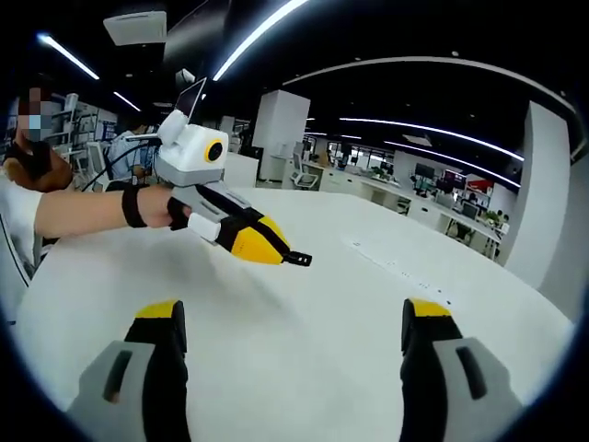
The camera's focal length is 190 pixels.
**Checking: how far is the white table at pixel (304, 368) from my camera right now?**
4.9 inches

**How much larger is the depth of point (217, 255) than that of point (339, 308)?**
2.2 inches

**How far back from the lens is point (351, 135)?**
198.2 inches

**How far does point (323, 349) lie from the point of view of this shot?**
5.8 inches

